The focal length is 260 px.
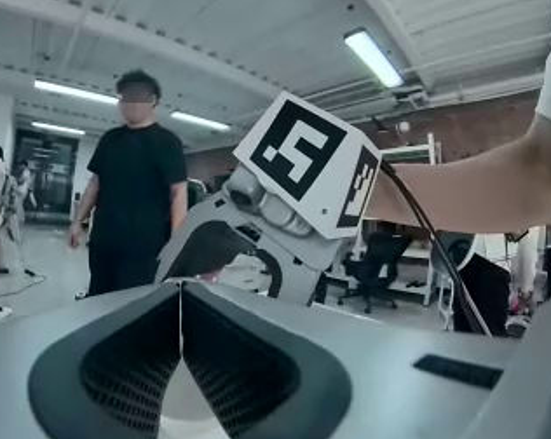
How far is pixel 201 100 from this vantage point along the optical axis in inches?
165.61

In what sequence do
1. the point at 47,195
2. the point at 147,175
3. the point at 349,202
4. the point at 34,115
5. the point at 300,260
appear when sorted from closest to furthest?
the point at 349,202 < the point at 300,260 < the point at 147,175 < the point at 34,115 < the point at 47,195

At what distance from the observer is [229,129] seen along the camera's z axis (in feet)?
15.513

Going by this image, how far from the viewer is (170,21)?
202.5 cm

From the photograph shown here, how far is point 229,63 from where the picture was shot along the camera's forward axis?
3.040m

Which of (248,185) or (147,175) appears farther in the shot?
(147,175)

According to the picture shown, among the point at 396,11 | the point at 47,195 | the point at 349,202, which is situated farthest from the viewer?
the point at 47,195

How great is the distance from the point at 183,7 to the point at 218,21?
41.3cm

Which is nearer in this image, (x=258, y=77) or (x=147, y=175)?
(x=147, y=175)

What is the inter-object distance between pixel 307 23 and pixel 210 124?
2560 millimetres

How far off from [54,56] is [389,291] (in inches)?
215.20

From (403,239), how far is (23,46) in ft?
16.748

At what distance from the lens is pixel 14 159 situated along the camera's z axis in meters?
3.274

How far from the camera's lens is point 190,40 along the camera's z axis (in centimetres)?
242.5

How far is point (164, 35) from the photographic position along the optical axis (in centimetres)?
225.1

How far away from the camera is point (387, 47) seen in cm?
284.8

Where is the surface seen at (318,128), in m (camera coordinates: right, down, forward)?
(0.028, -0.055, 0.163)

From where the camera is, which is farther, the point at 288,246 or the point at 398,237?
the point at 398,237

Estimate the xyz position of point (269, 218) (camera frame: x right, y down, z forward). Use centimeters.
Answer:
(-0.4, 0.0, 19.4)

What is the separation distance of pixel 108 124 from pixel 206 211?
545.8cm

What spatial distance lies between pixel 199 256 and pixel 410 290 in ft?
12.641

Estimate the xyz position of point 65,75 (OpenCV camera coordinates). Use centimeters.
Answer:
(-309.4, -211.7, 272.3)

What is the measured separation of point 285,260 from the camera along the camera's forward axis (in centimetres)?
19.7
